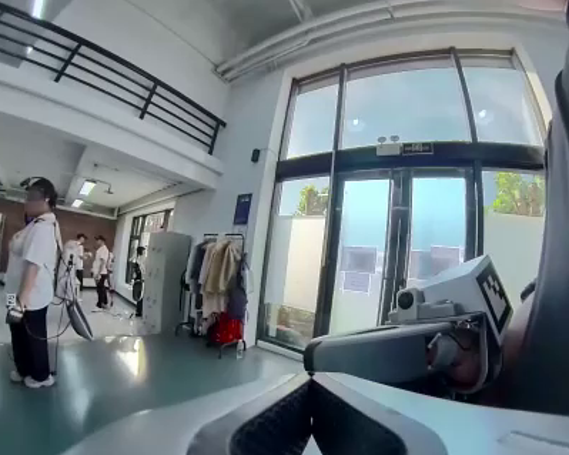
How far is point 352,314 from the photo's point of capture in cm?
211.4

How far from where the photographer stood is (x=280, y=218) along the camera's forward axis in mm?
2987

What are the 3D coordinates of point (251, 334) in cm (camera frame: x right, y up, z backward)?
(-47.1, -141.9, -265.5)

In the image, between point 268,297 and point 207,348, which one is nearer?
point 207,348

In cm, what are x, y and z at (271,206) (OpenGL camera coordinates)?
(-18.1, 30.2, -306.0)

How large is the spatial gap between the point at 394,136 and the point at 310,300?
2151 millimetres

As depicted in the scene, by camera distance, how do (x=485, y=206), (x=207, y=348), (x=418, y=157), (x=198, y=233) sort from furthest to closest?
(x=198, y=233) → (x=207, y=348) → (x=418, y=157) → (x=485, y=206)

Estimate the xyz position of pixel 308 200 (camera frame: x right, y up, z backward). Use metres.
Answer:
(0.310, 0.356, -2.803)

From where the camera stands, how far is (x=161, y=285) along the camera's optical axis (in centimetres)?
307.7

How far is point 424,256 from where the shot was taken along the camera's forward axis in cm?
183.5

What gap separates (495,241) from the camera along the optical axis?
4.798 feet

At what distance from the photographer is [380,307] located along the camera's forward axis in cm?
196.5

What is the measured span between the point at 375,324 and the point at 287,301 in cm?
115.2

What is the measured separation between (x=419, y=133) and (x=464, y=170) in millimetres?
641

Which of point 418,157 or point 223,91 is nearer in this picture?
point 418,157

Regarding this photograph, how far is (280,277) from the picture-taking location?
9.117 feet

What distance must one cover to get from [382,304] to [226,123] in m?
3.752

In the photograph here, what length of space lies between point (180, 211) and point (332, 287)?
3183 mm

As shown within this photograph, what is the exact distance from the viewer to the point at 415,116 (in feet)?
7.078

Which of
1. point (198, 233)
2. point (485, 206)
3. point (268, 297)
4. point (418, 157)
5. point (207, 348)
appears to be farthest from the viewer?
point (198, 233)

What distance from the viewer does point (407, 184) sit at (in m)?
2.088

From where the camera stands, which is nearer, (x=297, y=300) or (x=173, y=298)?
(x=297, y=300)

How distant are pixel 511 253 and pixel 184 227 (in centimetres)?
456.7
